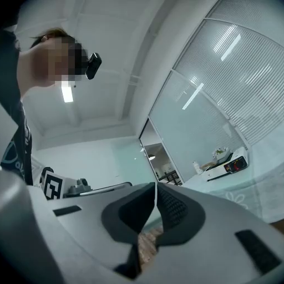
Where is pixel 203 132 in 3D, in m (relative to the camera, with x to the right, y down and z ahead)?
(0.779, -0.117, 0.882)

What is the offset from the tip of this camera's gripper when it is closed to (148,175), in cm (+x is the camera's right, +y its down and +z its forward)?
(14.7, 85.5, 206.2)

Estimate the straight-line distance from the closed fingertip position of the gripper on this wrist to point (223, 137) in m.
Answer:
1.045

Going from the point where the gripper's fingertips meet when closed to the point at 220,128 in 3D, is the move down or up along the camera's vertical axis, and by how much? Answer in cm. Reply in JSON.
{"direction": "up", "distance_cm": 19.9}

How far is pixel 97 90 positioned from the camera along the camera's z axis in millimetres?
2094

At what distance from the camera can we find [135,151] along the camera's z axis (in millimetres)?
2464

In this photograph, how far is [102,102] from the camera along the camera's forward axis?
247.8 cm

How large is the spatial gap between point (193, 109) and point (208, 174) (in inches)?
34.67

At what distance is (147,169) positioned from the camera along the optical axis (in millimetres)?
2265

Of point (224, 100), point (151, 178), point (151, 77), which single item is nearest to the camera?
point (224, 100)

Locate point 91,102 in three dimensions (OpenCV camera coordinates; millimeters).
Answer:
(-1598, -1186, 2318)

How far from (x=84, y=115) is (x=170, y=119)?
9.124 ft

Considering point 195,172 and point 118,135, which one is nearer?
point 195,172

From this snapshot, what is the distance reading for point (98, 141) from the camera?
236.9 cm

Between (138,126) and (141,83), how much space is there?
4.104ft

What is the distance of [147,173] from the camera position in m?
2.196

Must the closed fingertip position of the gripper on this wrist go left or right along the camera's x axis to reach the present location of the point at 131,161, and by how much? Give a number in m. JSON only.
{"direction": "left", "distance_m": 0.296}

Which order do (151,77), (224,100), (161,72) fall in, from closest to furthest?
(224,100)
(161,72)
(151,77)

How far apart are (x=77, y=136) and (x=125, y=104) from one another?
1886mm

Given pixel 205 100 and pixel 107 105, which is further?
pixel 107 105

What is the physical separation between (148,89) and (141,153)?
5.722 ft

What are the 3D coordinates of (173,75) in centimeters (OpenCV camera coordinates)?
(49.8, -114.4, 113.9)

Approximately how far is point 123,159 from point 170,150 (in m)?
1.322

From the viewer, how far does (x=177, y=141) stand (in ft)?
4.338

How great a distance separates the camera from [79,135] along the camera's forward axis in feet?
7.969

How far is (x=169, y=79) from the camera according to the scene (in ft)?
4.087

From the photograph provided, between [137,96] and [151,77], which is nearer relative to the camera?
[151,77]
